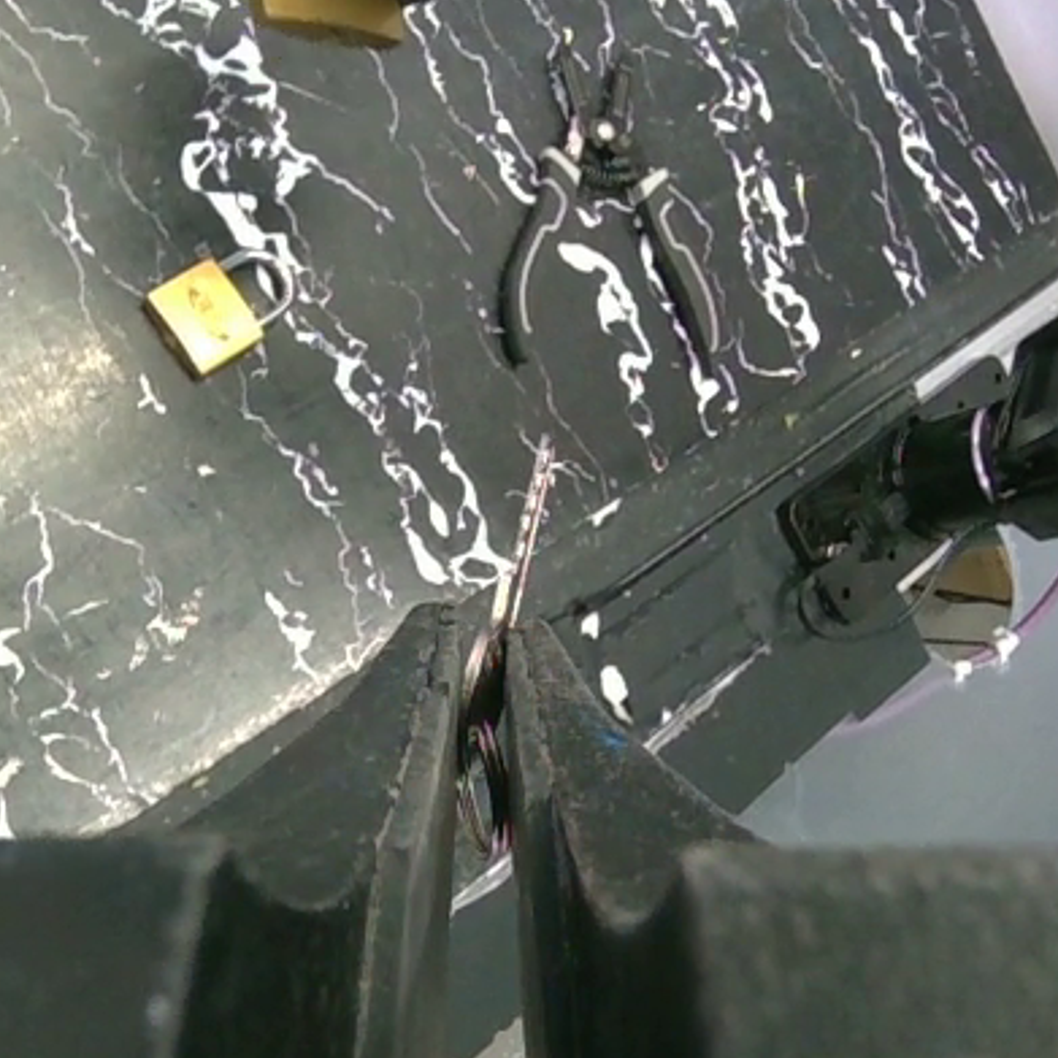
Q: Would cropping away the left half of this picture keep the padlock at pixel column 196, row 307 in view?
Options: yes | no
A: no
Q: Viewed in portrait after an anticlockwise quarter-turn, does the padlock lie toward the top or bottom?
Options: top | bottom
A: bottom
